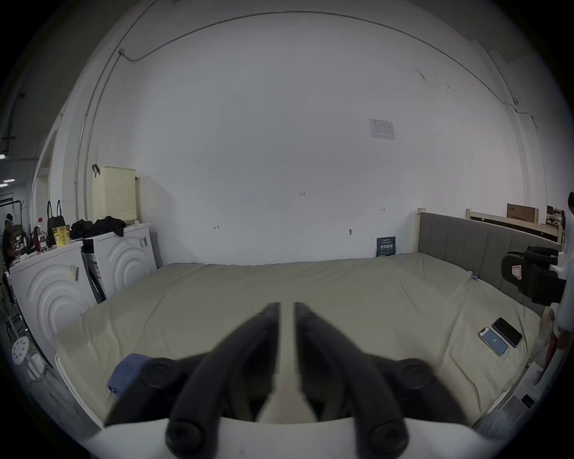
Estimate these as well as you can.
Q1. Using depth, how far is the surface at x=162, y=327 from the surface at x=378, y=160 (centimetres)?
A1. 158.8 centimetres

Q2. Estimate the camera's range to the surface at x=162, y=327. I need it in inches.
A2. 17.8 inches

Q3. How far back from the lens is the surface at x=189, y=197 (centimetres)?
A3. 116.8 centimetres

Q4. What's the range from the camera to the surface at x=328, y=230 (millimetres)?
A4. 1184 millimetres

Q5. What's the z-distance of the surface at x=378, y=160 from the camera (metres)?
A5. 1.084 metres

